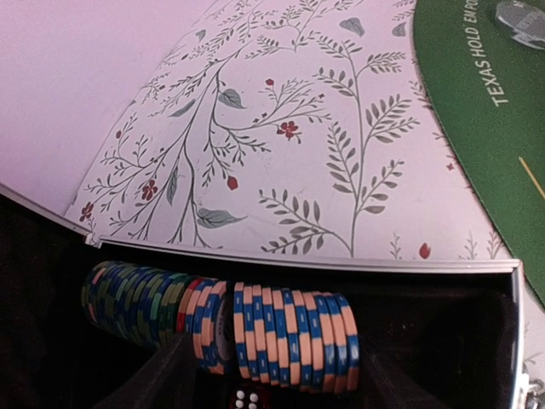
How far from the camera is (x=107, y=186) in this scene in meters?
0.219

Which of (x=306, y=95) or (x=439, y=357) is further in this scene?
(x=306, y=95)

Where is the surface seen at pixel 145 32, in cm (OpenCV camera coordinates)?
(-13.1, -17.6, 25.1)

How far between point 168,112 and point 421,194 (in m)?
0.203

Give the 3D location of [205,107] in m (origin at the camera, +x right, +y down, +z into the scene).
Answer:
(-0.050, -0.072, 0.214)

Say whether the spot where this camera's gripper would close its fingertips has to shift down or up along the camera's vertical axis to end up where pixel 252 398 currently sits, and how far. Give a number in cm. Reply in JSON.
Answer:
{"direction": "down", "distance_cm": 2.5}

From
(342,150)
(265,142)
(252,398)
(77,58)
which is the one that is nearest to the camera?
(252,398)

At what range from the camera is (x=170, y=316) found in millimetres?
98

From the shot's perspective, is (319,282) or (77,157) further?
(77,157)

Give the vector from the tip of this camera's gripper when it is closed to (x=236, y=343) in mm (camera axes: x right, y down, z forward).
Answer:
(-11, -6, -9)

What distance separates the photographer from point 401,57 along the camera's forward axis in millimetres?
172

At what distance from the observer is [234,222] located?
0.161 metres

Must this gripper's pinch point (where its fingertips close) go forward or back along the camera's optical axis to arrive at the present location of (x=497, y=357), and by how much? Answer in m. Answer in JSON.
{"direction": "back", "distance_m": 0.029}

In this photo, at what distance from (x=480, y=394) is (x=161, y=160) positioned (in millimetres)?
228

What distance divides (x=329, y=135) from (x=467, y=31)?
147mm

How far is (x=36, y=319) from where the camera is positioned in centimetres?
11.3

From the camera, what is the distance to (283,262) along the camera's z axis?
0.125m

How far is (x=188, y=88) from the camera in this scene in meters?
0.235

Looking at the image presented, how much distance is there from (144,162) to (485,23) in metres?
0.298

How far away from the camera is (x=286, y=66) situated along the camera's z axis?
20.3 cm

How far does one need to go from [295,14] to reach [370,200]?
20.2 cm

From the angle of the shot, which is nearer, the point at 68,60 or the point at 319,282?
the point at 319,282

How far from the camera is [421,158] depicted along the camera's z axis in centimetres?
13.9

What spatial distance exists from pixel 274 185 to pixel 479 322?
0.400 feet

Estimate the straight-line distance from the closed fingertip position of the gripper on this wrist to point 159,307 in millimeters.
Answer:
45

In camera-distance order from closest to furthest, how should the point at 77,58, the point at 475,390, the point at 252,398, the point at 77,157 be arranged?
the point at 475,390
the point at 252,398
the point at 77,58
the point at 77,157

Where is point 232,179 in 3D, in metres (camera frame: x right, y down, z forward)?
(-0.023, -0.013, 0.174)
